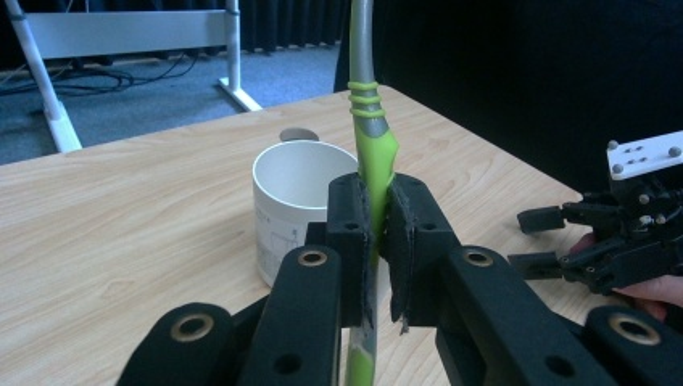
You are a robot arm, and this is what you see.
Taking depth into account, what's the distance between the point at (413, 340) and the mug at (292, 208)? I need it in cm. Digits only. 14.0
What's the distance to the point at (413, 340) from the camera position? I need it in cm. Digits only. 25.9
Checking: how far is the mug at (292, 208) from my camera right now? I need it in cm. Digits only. 20.5
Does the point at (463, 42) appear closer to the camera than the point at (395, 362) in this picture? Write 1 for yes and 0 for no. 0
